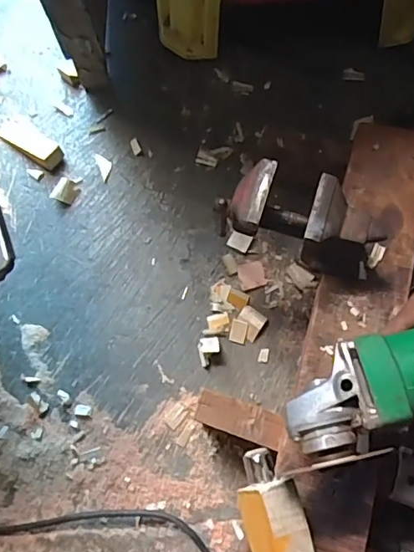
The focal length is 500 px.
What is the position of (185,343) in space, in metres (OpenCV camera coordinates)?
(-0.024, 0.074, 0.568)

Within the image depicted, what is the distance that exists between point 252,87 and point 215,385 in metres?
0.392

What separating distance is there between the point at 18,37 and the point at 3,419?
0.530m

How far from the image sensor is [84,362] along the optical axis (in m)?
0.566

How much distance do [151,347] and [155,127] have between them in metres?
0.289

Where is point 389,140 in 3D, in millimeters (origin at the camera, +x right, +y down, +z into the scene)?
(189, -141, 505)

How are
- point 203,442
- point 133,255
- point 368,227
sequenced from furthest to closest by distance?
point 133,255, point 203,442, point 368,227

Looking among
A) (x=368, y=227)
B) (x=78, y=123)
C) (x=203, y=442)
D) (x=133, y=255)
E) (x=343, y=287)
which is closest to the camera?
(x=368, y=227)

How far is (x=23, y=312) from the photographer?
58.3cm

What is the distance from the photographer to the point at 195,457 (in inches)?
20.99

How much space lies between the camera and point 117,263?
597mm

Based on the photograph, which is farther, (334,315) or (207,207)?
(207,207)

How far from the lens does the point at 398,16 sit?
618 millimetres

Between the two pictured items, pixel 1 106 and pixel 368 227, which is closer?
pixel 368 227

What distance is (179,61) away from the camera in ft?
2.218

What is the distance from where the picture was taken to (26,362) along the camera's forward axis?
568mm

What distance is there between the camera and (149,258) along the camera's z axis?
0.598 metres

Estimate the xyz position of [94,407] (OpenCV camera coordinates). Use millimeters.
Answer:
(-120, 139, 551)

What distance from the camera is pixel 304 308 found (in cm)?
57.1

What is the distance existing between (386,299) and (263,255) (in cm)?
17.1

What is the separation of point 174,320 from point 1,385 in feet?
0.653

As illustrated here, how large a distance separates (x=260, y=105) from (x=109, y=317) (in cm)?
33.7

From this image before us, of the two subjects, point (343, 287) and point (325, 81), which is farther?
point (325, 81)
